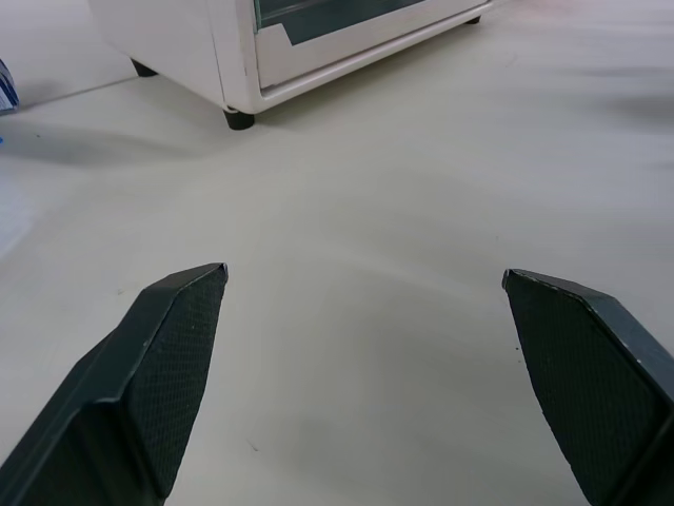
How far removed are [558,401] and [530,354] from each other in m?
0.01

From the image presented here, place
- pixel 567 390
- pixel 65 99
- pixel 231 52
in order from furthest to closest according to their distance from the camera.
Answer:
pixel 65 99, pixel 231 52, pixel 567 390

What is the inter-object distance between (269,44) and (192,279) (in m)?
0.21

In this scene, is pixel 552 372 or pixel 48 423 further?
pixel 552 372

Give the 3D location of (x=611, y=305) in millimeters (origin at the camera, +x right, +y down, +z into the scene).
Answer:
(48, 9, 72)

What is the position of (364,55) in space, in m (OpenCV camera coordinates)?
(0.021, -0.147, 0.305)

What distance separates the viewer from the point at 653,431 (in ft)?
0.19

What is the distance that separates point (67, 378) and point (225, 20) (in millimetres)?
224

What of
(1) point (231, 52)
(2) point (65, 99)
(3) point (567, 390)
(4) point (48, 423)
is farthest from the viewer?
(2) point (65, 99)

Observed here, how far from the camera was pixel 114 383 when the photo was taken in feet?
0.19

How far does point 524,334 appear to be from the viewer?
0.09 metres

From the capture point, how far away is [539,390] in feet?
0.27

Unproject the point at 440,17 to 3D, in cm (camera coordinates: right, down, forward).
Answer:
(8.7, -19.9, 34.6)

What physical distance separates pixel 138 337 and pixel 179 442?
0.02 metres

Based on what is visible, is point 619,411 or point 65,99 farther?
point 65,99

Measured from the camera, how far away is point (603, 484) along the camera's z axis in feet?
0.21

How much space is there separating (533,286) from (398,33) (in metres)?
0.29

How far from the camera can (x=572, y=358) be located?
0.244 ft

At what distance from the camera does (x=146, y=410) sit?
0.06 metres

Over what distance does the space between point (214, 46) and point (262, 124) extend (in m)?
0.06

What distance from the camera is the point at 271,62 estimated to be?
25.0cm

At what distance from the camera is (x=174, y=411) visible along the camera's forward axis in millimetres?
69
